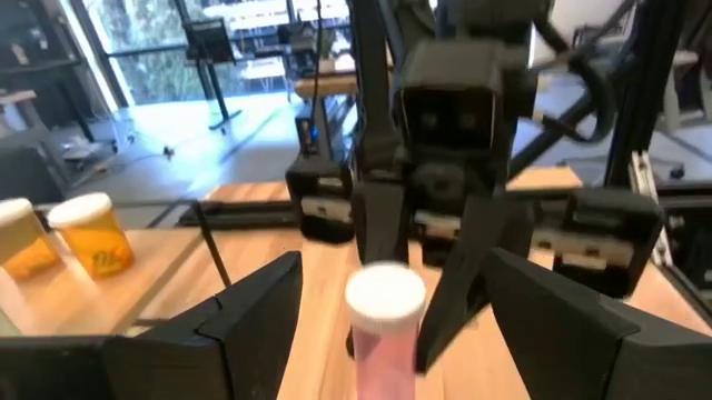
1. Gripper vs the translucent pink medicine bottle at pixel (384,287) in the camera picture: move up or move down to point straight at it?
down
